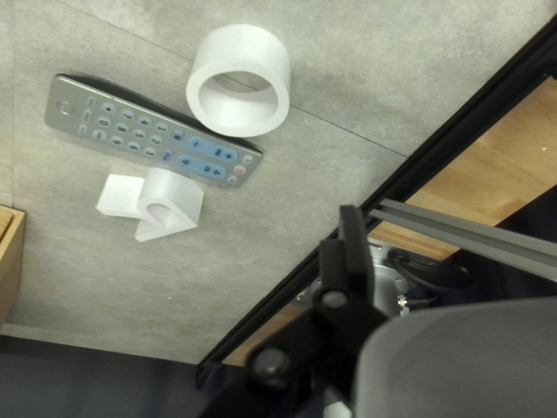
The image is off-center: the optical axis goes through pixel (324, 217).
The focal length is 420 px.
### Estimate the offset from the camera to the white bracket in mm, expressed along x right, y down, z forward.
(-135, -16, 345)

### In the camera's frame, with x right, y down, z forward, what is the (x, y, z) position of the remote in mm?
(-158, -74, 289)

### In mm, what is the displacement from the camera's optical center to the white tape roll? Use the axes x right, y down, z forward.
(-52, -102, 253)

